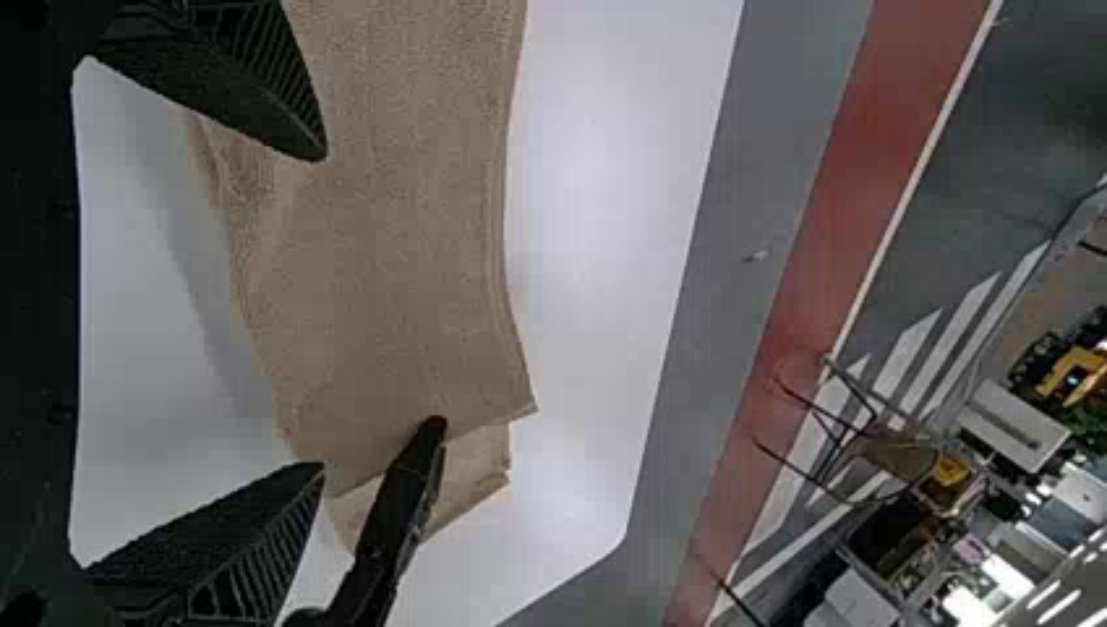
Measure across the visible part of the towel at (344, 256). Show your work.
Real size ≈ 16.0 cm
Edges: (234, 259), (503, 252)
Size in the image = √((503 − 234)² + (259 − 252)²) = 269 px
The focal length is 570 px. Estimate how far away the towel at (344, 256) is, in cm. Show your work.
Distance = focal length × real size / size in the image = 570 × 16.0 / 269 = 33.9 cm
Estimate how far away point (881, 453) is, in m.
3.22
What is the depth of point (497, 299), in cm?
39.9
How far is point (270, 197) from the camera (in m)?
0.30
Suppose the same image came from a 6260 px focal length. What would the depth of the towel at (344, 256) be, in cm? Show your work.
Distance = focal length × real size / size in the image = 6260 × 16.0 / 269 = 372.3 cm
